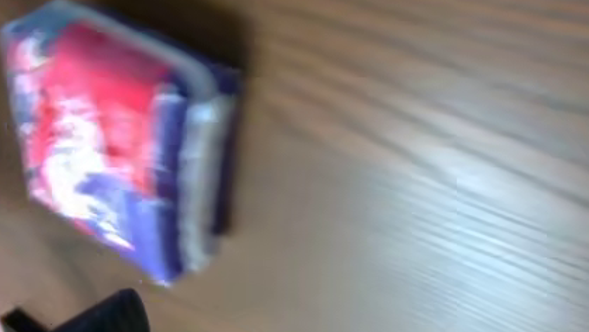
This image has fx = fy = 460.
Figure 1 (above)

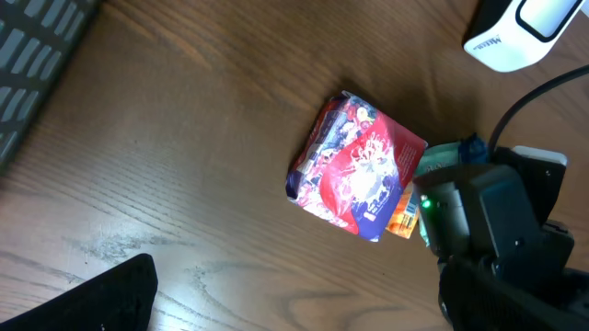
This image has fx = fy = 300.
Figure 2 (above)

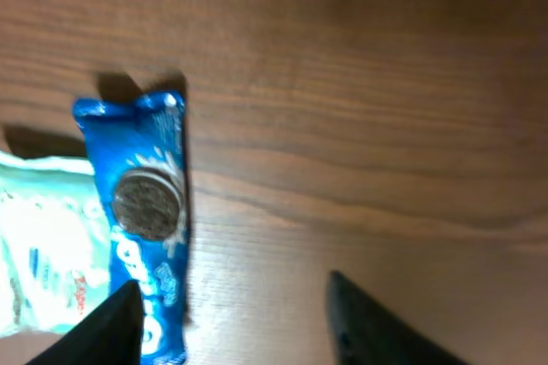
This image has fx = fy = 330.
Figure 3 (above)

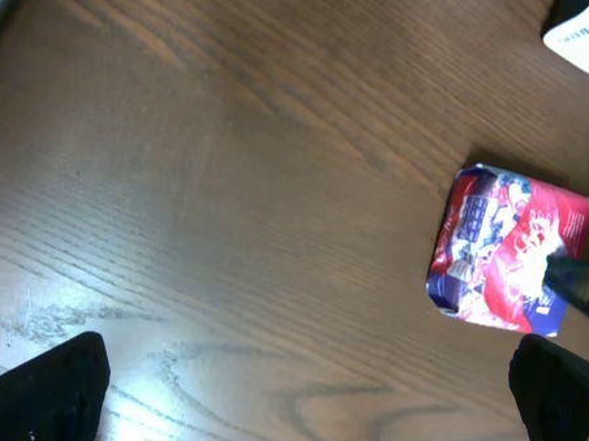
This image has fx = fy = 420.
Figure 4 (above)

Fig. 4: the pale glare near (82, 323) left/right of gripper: Left
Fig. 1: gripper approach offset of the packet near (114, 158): 12.7 cm
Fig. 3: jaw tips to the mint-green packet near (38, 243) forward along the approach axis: 8.7 cm
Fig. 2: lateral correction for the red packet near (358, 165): Right
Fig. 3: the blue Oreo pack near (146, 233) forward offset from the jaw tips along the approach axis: 7.9 cm
